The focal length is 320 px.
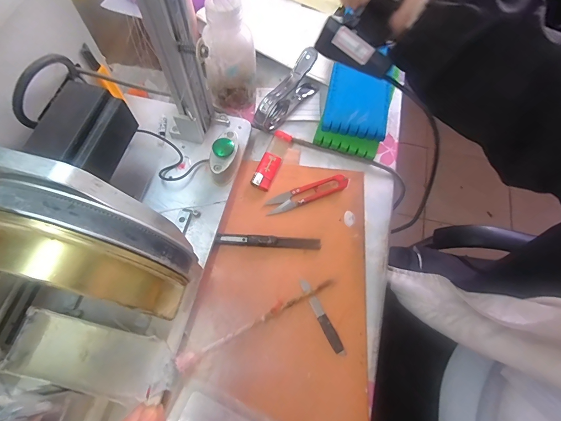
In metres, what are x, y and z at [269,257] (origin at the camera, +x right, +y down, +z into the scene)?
(-0.012, 0.052, 0.352)

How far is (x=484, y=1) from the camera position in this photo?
0.252m

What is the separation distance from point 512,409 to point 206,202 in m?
0.325

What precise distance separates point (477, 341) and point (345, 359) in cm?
11.7

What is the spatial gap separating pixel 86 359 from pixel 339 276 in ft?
0.835

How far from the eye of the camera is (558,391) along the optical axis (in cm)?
19.9

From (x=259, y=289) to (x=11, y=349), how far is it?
0.716 ft

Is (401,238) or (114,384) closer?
(114,384)

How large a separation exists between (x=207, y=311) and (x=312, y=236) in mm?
138

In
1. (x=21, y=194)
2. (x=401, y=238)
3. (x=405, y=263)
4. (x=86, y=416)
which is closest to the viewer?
(x=21, y=194)

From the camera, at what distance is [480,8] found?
25.2 centimetres

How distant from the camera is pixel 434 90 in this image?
30.2cm

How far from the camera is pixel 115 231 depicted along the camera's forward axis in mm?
161

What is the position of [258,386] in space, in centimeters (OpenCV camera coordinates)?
(-2.1, 16.4, 29.9)

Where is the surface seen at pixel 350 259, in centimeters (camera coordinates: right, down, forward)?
(7.8, 5.4, 35.3)

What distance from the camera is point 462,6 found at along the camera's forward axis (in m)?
0.255

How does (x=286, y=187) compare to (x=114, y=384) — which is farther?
(x=286, y=187)

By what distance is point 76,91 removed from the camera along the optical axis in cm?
28.6

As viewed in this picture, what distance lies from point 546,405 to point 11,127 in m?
0.454

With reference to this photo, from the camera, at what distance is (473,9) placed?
0.831 feet

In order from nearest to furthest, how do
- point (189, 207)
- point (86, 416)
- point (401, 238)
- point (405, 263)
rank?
point (86, 416) → point (189, 207) → point (405, 263) → point (401, 238)

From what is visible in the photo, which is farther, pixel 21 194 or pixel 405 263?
pixel 405 263

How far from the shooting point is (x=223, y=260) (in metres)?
0.353
